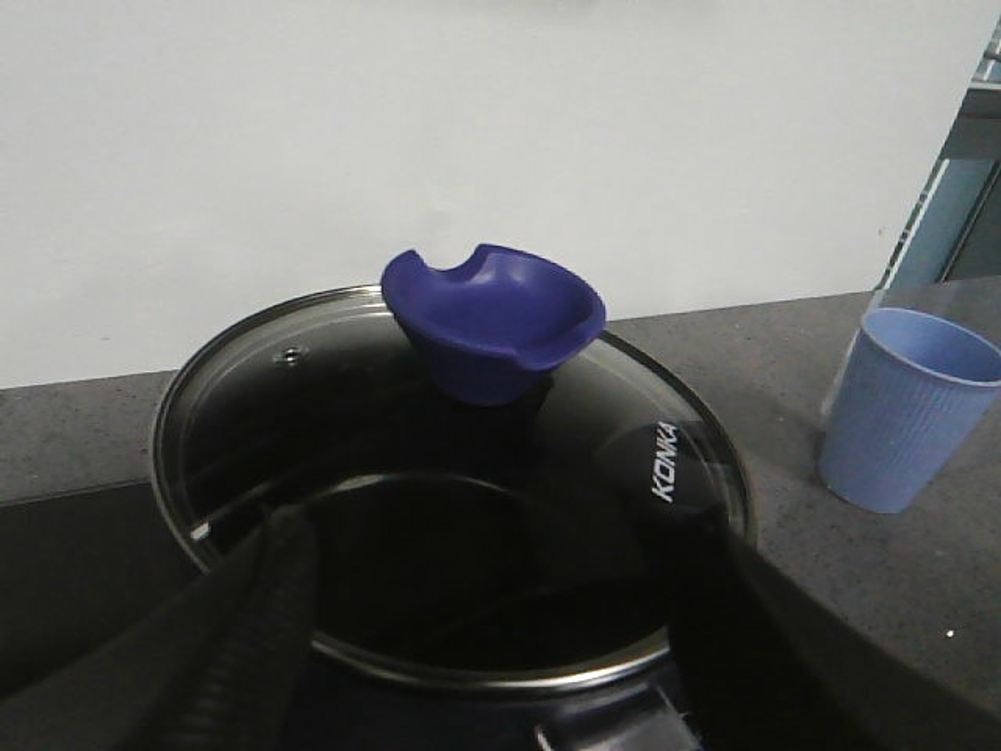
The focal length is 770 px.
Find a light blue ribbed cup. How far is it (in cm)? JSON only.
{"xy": [923, 376], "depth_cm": 41.2}
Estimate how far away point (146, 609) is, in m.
0.328
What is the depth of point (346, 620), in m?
0.183
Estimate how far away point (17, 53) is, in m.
0.350
